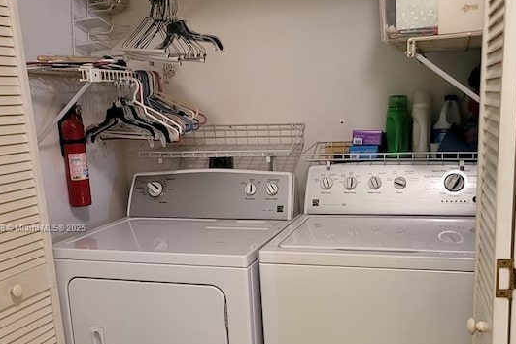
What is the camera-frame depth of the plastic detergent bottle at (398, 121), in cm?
211.1
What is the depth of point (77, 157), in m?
2.164
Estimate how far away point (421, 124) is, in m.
2.082
